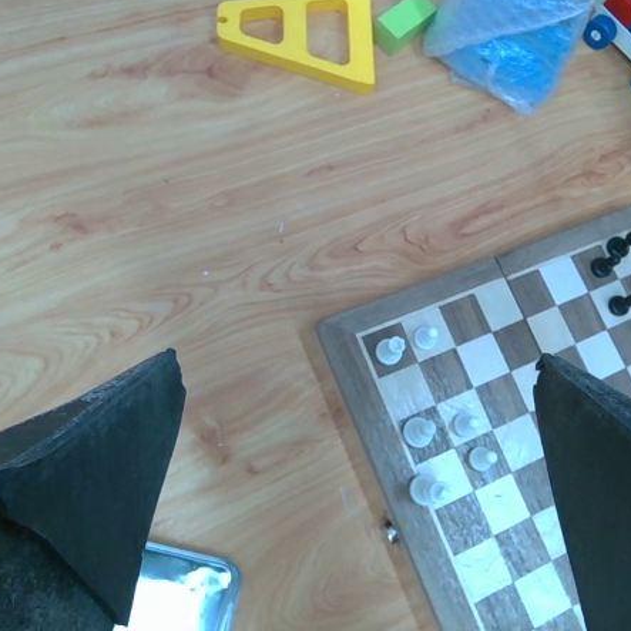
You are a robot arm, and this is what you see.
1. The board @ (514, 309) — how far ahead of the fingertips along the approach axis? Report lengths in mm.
193
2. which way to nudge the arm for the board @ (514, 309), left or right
right
